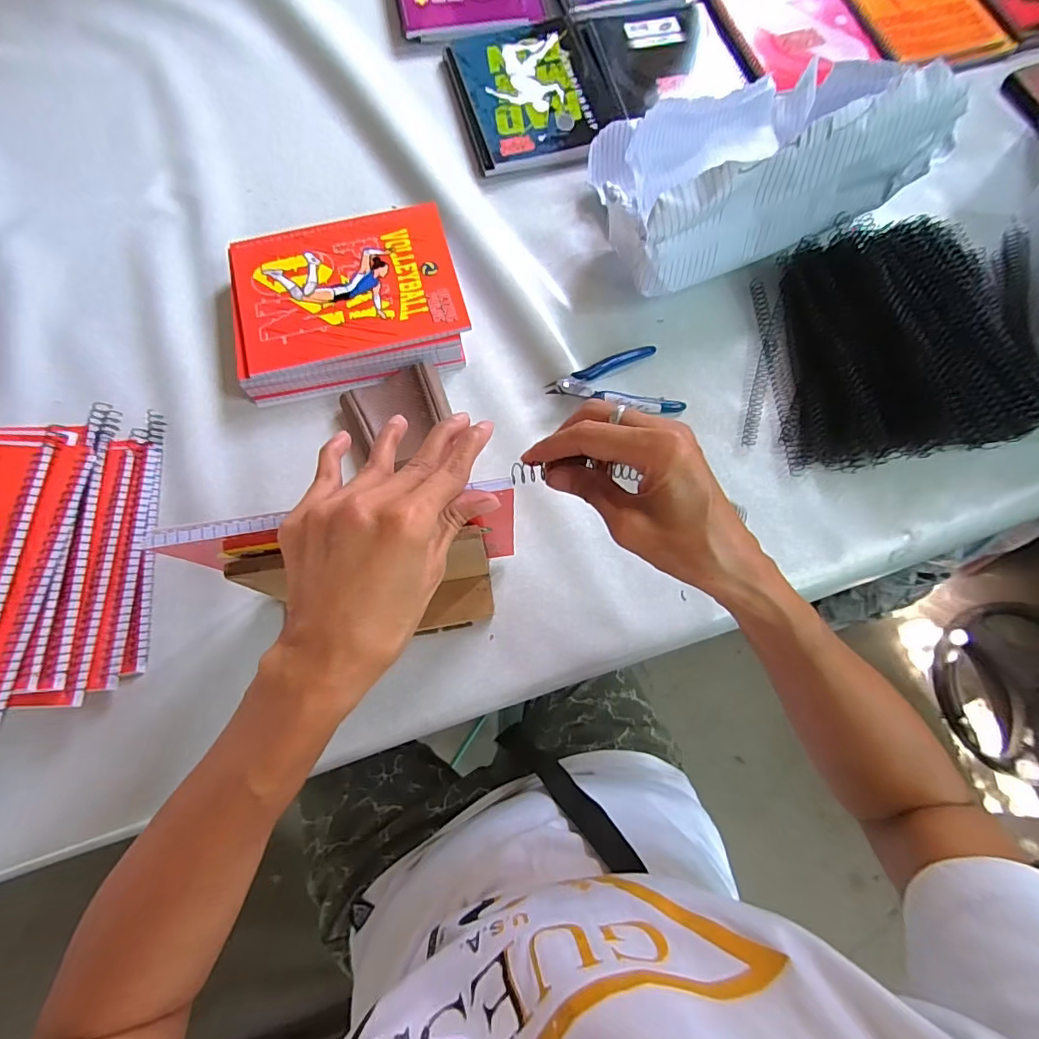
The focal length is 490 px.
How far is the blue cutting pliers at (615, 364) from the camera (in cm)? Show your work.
Opposite edges: (550, 383), (685, 409)
True size parallel to the image plane ≈ 12.6 cm
Apparent size = √((685 − 550)² + (409 − 383)²) = 137 px
Depth = focal length × true size / apparent size = 490 × 12.6 / 137 = 45.1 cm
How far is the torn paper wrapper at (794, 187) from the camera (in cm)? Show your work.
Opposite edges: (606, 226), (968, 89)
True size parallel to the image plane ≈ 35.5 cm
Apparent size = √((968 − 606)² + (226 − 89)²) = 387 px
Depth = focal length × true size / apparent size = 490 × 35.5 / 387 = 44.9 cm
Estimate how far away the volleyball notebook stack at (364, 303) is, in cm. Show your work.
Opposite edges: (233, 333), (461, 287)
True size parallel to the image plane ≈ 22.0 cm
Apparent size = √((461 − 233)² + (333 − 287)²) = 233 px
Depth = focal length × true size / apparent size = 490 × 22.0 / 233 = 46.3 cm
